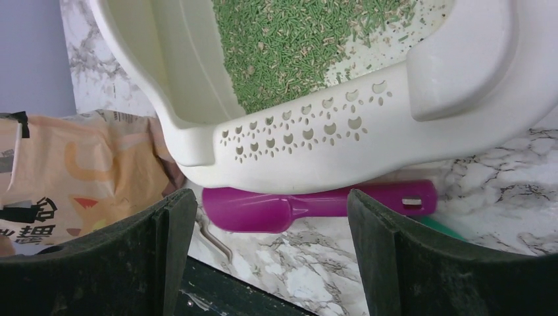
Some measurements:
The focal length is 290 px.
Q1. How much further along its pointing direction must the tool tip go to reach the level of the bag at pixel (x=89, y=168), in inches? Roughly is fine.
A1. Around 5 inches to go.

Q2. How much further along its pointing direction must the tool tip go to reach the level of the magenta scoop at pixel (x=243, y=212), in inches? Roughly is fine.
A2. Around 2 inches to go.

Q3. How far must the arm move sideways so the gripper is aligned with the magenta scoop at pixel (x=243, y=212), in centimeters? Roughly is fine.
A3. That's 3 centimeters to the left.

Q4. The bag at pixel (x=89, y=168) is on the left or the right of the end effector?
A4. Left, that's it.

